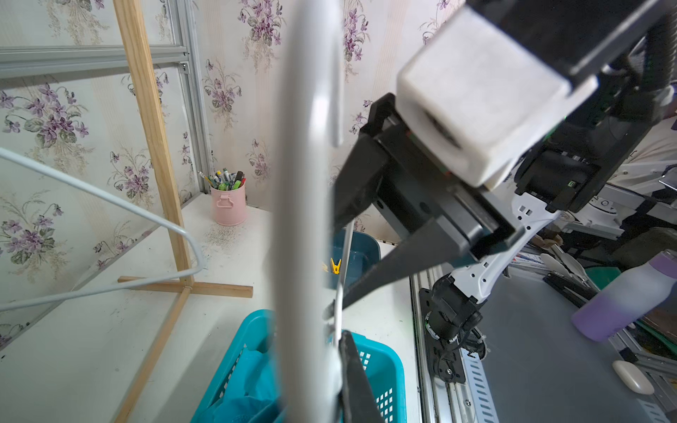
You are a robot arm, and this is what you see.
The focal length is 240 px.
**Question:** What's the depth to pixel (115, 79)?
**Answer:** 19.9 inches

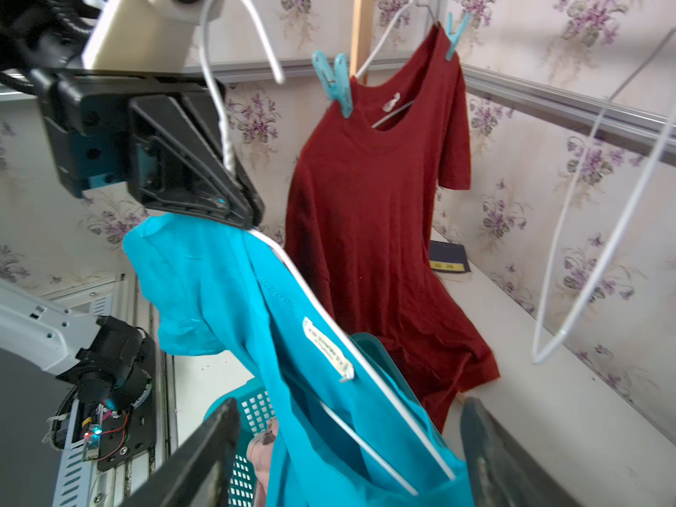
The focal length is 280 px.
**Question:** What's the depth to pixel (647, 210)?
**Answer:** 16.9 inches

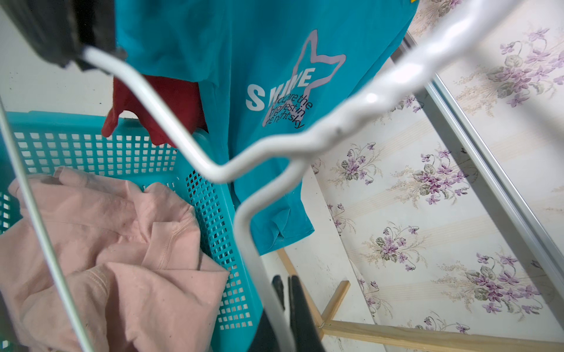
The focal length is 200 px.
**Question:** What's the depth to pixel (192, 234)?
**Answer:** 11.1 inches

